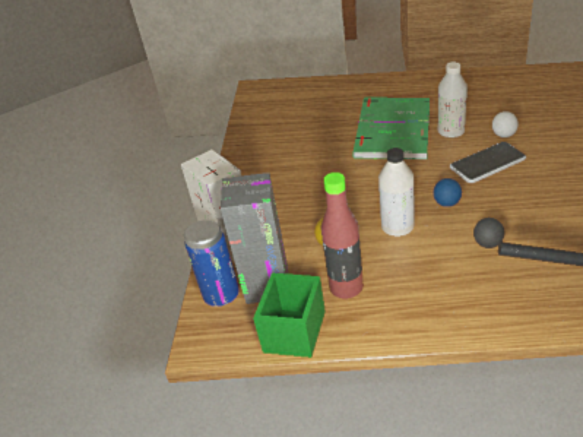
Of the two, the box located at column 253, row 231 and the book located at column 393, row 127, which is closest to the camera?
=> The box
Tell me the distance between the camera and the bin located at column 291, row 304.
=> 106.9 cm
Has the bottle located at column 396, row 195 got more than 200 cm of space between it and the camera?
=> No
